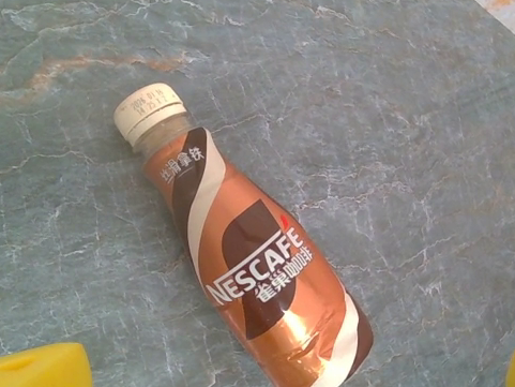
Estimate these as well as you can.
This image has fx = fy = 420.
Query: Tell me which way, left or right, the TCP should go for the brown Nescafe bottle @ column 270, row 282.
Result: left
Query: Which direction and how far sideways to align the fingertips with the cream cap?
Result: left: 0.065 meters
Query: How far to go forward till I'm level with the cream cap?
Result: 0.123 meters
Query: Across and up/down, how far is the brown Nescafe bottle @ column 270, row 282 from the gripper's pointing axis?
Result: left: 0.012 meters, then down: 0.038 meters
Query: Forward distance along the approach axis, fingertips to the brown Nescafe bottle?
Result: 0.082 meters
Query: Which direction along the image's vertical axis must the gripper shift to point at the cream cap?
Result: up
